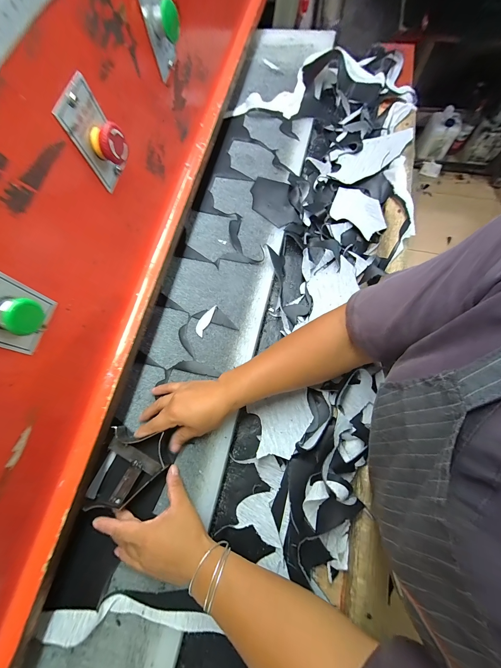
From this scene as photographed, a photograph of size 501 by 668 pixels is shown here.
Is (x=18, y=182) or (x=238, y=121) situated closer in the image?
(x=18, y=182)

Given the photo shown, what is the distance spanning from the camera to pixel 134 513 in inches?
14.36

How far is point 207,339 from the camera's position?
0.46 m

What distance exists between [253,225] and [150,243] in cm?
21.5

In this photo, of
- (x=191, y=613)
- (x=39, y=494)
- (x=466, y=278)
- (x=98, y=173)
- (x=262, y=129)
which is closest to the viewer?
(x=466, y=278)

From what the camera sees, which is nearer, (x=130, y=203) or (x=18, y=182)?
(x=18, y=182)

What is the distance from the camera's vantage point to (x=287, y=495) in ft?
1.27

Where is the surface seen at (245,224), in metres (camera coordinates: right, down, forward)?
(-0.012, -0.227, 0.535)

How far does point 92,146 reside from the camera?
0.28 meters

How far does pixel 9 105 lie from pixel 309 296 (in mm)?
441

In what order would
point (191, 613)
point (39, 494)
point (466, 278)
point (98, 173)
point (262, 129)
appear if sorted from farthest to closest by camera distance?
point (262, 129)
point (39, 494)
point (191, 613)
point (98, 173)
point (466, 278)

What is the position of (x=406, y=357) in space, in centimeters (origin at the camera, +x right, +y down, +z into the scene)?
(16.1, 2.5, 27.1)

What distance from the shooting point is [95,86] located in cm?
27.4

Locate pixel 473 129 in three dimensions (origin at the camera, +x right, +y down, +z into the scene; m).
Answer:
(1.321, -1.214, 1.568)

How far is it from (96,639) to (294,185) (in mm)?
795

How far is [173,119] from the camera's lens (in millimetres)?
421

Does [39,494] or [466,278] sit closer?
[466,278]

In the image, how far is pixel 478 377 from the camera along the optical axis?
186mm

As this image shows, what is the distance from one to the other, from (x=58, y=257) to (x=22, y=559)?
17.48 inches

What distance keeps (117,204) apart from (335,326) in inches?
13.14

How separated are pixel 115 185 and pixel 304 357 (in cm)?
33.5

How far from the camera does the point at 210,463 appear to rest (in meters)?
0.39

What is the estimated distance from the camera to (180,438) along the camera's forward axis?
1.256 feet
